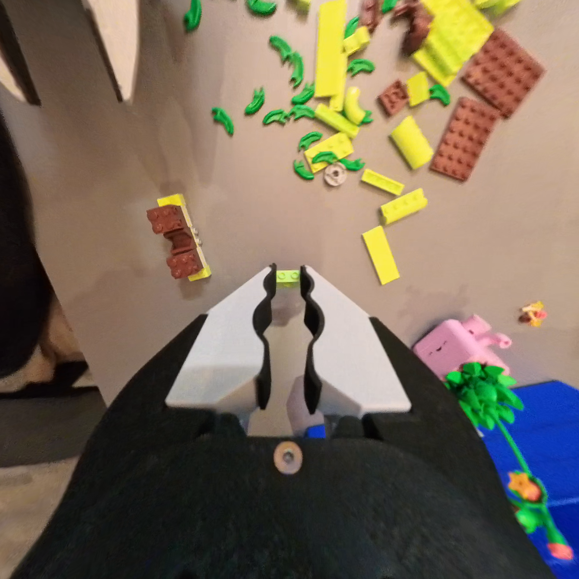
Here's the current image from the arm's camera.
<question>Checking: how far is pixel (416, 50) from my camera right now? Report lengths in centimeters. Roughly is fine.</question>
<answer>That's 16 centimeters.</answer>
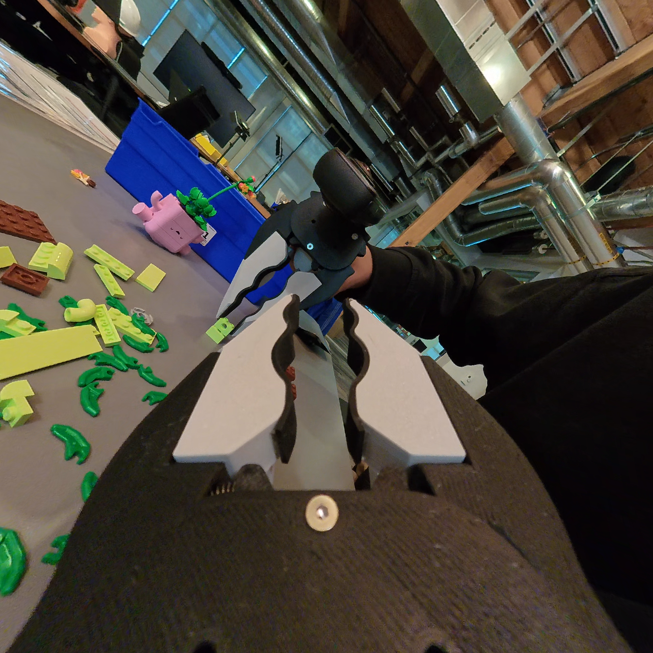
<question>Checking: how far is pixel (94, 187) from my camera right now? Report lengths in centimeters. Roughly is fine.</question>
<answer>That's 31 centimeters.</answer>
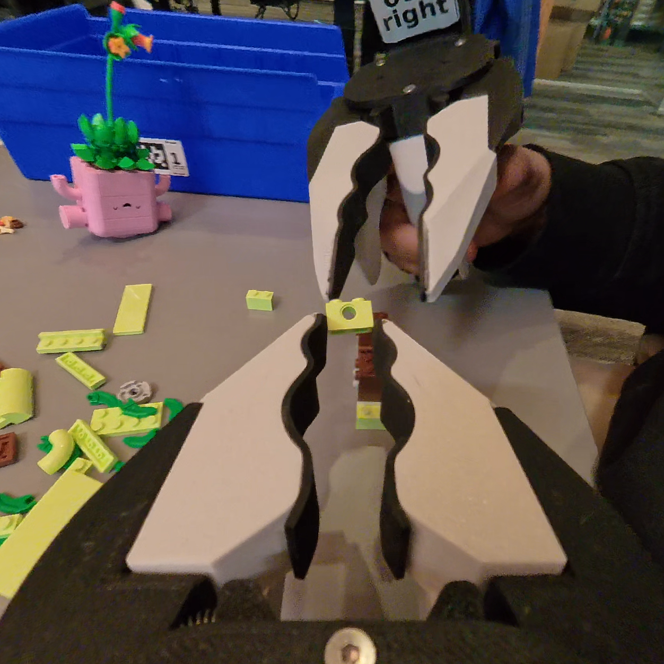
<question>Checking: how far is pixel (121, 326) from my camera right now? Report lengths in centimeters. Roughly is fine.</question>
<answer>That's 27 centimeters.</answer>
